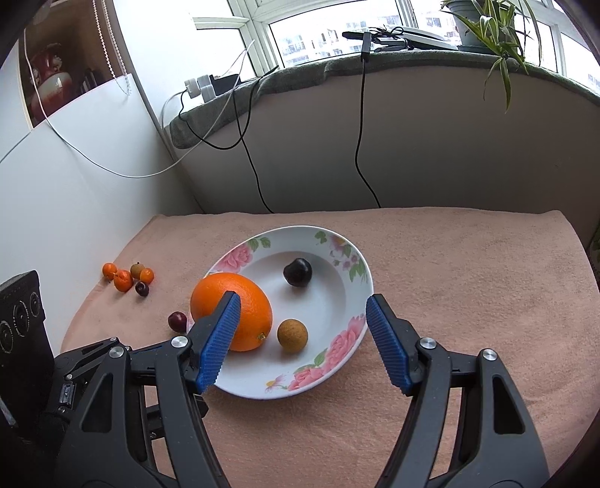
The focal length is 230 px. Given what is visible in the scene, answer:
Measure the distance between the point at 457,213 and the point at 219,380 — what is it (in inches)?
12.04

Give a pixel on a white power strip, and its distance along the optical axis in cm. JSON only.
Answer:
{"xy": [201, 88], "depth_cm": 40.8}

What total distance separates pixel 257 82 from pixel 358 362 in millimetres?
441

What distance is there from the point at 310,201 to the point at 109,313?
46.4cm

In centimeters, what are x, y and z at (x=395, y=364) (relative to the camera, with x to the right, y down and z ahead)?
(3.5, 4.7, 7.2)

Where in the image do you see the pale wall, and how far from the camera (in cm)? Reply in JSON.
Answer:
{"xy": [450, 151], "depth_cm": 31.0}

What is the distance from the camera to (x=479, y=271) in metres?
0.174

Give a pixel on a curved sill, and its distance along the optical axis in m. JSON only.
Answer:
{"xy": [375, 64], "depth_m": 0.263}

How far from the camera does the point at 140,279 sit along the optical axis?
309mm

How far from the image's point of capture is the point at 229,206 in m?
0.596

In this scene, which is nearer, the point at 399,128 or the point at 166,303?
the point at 166,303

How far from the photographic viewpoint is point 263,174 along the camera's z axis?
0.475 m

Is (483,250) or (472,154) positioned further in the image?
(472,154)

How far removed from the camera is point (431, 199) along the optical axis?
15.07 inches

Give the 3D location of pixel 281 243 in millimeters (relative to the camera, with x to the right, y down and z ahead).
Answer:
(-23, 6, 257)

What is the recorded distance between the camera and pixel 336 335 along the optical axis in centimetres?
16.4

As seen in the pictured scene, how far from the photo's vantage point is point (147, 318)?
26.1 cm

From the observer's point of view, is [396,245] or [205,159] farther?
[205,159]

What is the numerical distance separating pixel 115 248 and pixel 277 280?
1.463 feet

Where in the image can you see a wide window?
(337,33)

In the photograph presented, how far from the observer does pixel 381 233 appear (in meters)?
0.253

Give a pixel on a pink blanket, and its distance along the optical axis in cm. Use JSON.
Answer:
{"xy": [468, 282], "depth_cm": 17.2}
